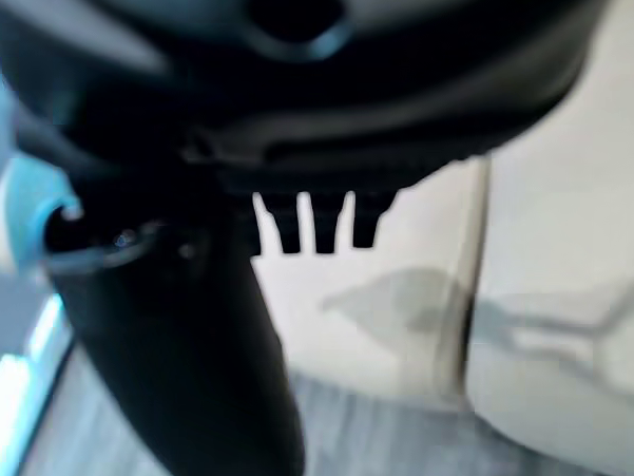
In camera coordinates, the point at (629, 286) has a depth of 7 in.
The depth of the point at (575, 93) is 9 in.
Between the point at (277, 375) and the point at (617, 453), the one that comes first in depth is the point at (277, 375).
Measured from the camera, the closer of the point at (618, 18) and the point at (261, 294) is the point at (261, 294).
